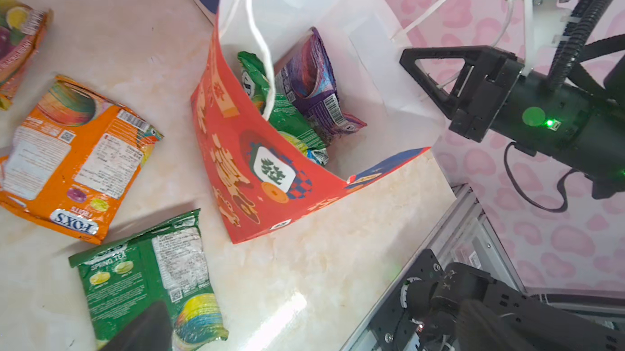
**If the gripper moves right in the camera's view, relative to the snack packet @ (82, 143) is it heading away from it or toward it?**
Away from it.

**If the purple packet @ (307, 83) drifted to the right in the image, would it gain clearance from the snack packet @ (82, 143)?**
Yes.

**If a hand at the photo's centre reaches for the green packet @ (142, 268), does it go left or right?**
Left.

